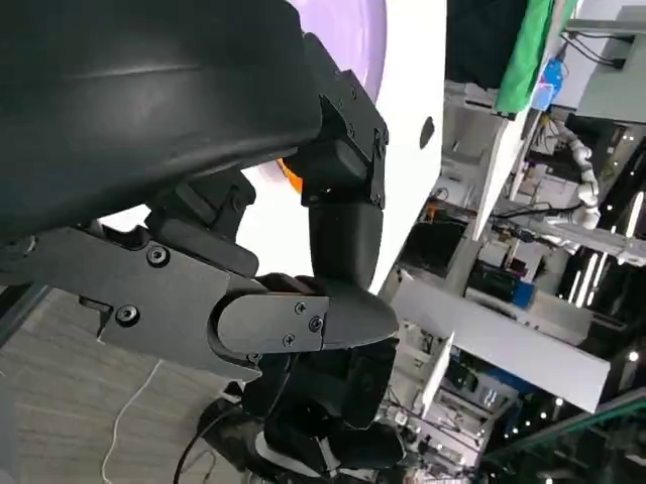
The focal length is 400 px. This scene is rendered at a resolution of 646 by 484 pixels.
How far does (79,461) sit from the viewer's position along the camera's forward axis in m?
1.167

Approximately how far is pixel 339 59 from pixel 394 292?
291.6cm

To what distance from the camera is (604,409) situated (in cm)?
360.3

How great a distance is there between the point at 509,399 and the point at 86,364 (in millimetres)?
4163

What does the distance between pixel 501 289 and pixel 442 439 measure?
2.066 meters

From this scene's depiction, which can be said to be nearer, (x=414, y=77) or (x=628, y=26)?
(x=414, y=77)

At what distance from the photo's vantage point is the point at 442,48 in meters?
0.625

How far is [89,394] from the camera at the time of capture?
3.657ft

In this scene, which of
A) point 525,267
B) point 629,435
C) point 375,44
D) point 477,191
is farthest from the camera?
point 525,267

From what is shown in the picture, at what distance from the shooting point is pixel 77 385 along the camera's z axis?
106.7 centimetres

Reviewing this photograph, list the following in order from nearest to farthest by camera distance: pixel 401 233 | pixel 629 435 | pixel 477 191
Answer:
1. pixel 401 233
2. pixel 477 191
3. pixel 629 435

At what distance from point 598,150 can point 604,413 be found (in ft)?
8.519

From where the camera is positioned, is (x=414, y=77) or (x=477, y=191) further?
(x=477, y=191)

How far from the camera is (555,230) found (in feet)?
7.536

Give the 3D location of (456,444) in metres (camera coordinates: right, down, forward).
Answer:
(1.000, 1.573, 3.075)

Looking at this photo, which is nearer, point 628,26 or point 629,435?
point 628,26

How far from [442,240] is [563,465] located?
293.6 centimetres

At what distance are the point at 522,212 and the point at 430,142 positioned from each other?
1864 millimetres

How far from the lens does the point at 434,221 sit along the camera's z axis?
2669 mm

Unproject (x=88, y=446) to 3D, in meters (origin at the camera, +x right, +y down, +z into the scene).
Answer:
(-0.720, 0.611, 1.178)

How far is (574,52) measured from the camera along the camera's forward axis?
1518 millimetres

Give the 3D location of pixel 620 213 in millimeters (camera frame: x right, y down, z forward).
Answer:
(2875, -300, 3874)

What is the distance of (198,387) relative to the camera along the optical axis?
1.547 meters
